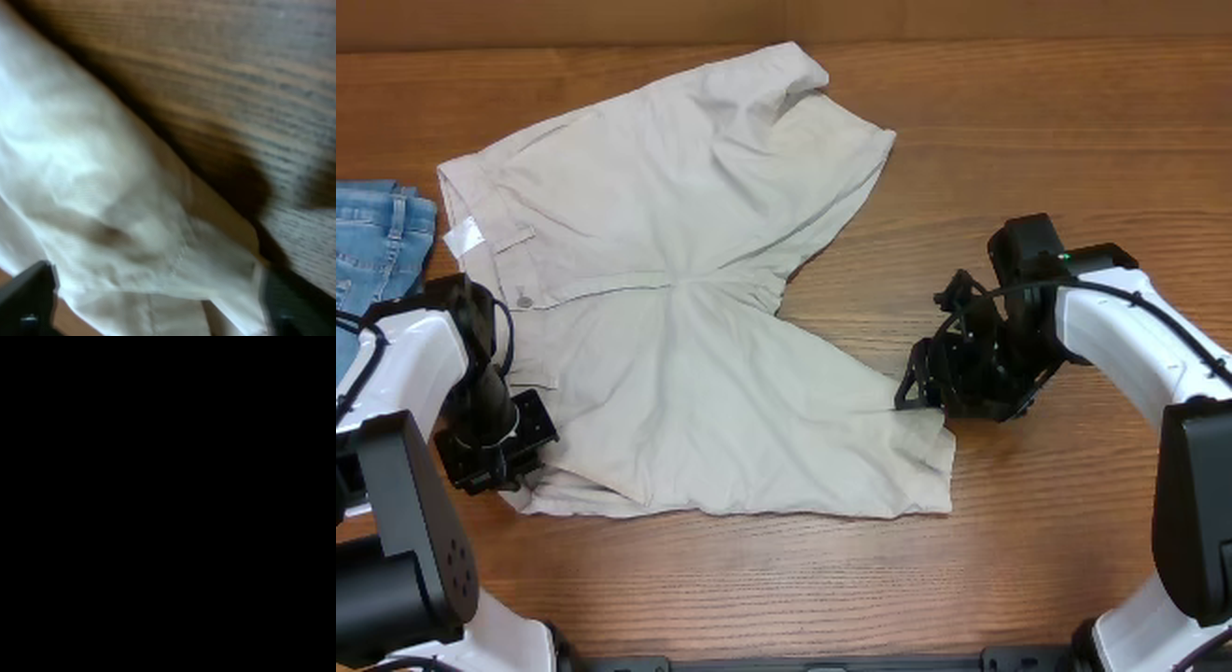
Which direction along each gripper axis, and how far, to get the fingertips on the hem @ x=157, y=282? Roughly is fine. Reply in plain English.
Answer:
The three-part move needed to put the fingertips on the hem @ x=157, y=282 is 0 mm to the left, 17 mm down and 15 mm forward.
